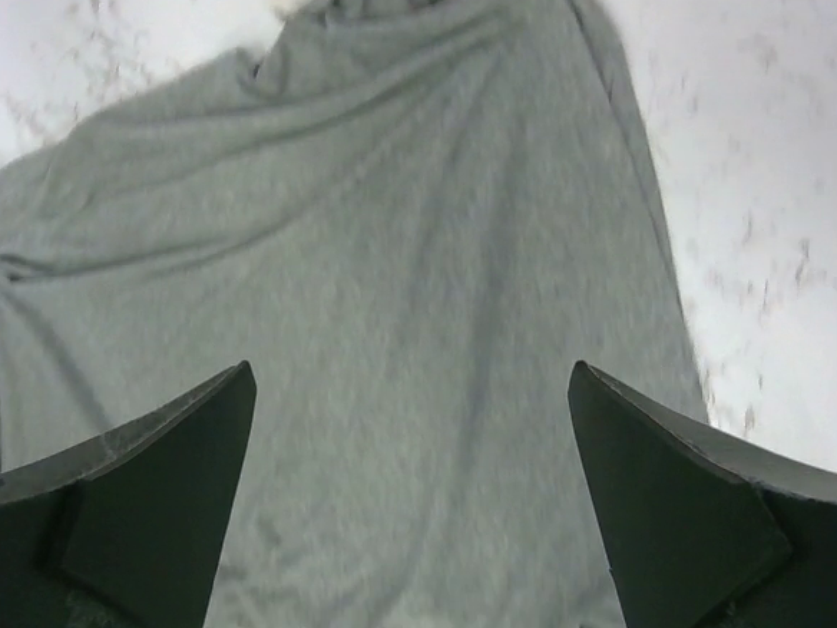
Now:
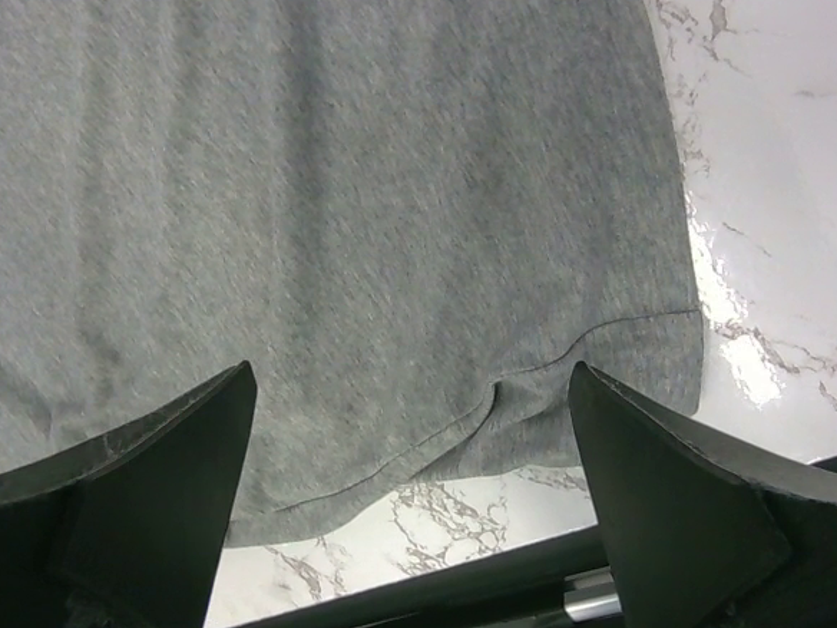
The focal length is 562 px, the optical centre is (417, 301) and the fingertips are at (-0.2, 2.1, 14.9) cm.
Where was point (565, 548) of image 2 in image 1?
out of view
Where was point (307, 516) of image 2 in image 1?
out of view
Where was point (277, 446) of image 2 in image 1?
out of view
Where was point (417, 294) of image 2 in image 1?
[529, 545]
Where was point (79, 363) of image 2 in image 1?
[251, 541]
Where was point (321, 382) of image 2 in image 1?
[448, 596]
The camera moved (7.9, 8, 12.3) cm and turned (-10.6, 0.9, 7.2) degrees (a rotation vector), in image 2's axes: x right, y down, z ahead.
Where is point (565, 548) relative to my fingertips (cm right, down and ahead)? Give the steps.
Match in image 1: out of view, so can't triangulate
Depth by eye ≈ 26.9 cm
Right of the camera = (x − centre x) × depth / focal length = (565 − 417) × 26.9 / 562 = 7.1 cm
Down from the camera = (y − centre y) × depth / focal length = (548 − 301) × 26.9 / 562 = 11.8 cm
From the fingertips = (right, down, depth) − fingertips = (7.1, 11.8, 26.9) − (-0.2, 2.1, 14.9) = (7.3, 9.7, 12.0) cm
Between the fingers? no
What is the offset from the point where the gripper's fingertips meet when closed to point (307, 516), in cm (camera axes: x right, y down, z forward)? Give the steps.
Match in image 1: out of view, so can't triangulate
Depth by eye ≈ 30.2 cm
Right of the camera = (x − centre x) × depth / focal length = (307 − 417) × 30.2 / 562 = -5.9 cm
Down from the camera = (y − centre y) × depth / focal length = (516 − 301) × 30.2 / 562 = 11.6 cm
From the fingertips = (right, down, depth) − fingertips = (-5.9, 11.6, 30.2) − (-0.2, 2.1, 14.9) = (-5.7, 9.5, 15.3) cm
Between the fingers? no
